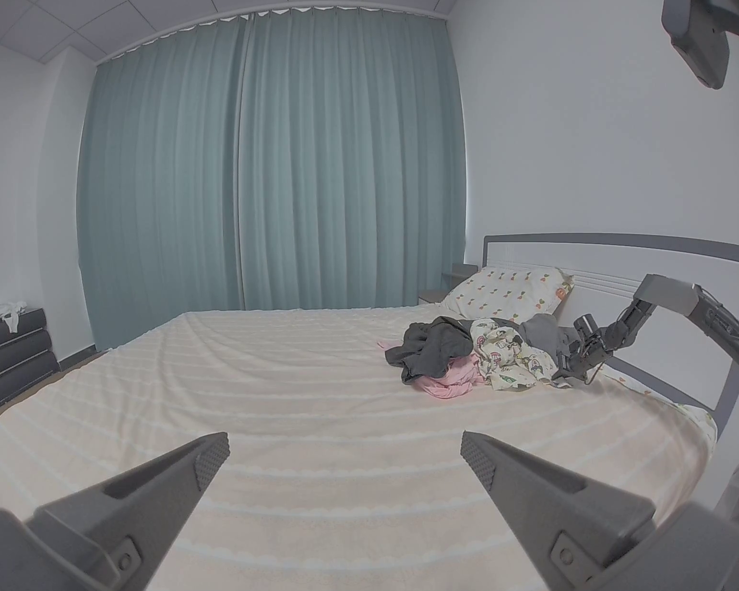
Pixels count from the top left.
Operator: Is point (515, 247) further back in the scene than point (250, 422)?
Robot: Yes
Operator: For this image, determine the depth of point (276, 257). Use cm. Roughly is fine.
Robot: 166 centimeters
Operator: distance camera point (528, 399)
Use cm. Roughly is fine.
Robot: 54 centimeters
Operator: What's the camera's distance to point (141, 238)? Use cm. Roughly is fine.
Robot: 145 centimeters
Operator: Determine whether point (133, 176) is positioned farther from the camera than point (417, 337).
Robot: Yes
